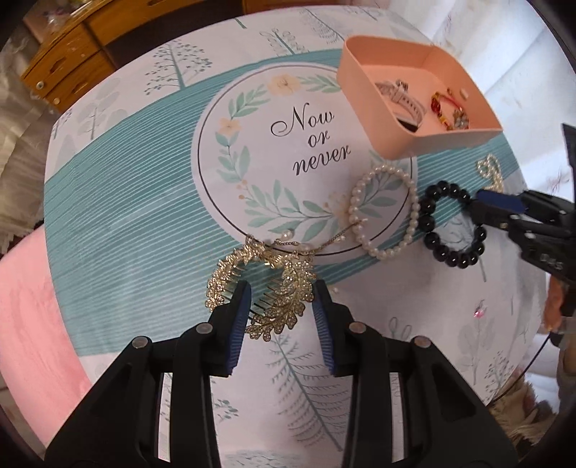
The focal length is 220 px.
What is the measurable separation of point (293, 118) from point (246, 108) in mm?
44

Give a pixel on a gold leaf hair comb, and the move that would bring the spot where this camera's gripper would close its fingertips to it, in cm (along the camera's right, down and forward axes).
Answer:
[294, 294], offset (0.7, 0.6, -0.3)

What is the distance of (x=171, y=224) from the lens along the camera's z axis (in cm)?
16.3

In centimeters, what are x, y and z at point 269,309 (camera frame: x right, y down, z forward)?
(-0.8, 5.0, 12.8)

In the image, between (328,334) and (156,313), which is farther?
(156,313)

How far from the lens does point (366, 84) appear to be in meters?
0.143

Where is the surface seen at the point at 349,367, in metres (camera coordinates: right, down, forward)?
(0.024, 0.050, 0.065)

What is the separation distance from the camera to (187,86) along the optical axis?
0.610ft

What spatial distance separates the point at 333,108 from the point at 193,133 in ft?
0.428

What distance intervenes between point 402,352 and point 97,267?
242mm

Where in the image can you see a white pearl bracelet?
(385,212)

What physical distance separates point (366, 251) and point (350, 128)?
0.110 m

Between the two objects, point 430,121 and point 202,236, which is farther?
point 430,121

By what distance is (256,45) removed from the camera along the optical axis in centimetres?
19.7

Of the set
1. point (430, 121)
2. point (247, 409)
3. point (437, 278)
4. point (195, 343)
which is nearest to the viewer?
point (195, 343)

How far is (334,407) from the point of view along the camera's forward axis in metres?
0.140

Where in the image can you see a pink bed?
(32, 324)

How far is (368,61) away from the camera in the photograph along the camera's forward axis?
0.186 meters

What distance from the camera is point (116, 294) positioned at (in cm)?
15.1

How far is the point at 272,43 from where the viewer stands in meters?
0.198
